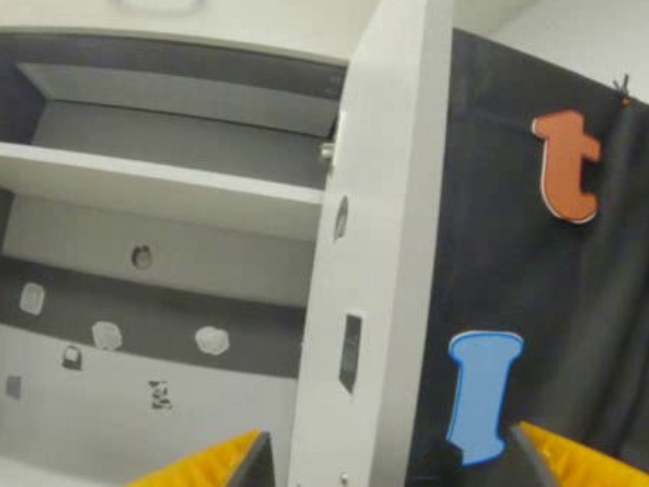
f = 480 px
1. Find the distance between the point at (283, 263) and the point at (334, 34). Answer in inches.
16 in.
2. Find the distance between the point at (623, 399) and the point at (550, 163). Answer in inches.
22 in.
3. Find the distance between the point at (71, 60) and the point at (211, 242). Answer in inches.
14 in.
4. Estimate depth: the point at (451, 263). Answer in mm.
792 mm.
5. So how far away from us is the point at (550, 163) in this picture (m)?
0.82 m.
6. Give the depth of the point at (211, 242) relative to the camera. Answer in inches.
28 in.
